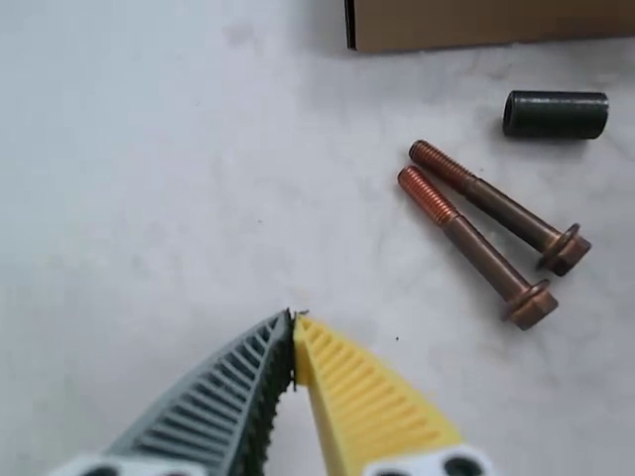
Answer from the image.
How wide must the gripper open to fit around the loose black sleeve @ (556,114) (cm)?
1.8
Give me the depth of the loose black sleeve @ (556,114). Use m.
0.175
